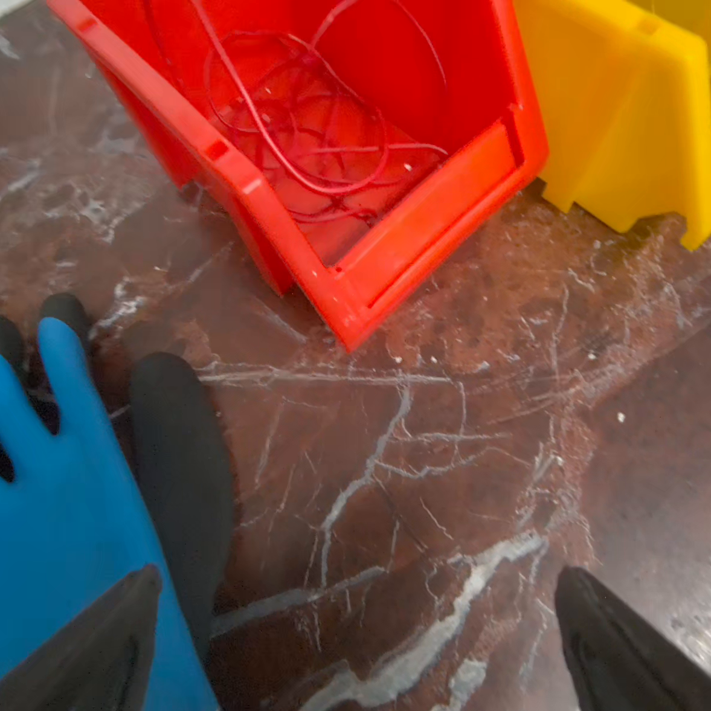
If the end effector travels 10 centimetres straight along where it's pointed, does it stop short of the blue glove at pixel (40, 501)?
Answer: No
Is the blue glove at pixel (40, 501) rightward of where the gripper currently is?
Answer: No
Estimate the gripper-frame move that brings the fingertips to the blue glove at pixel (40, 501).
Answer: Left 11.5 centimetres, then down 2.3 centimetres, then forward 4.9 centimetres
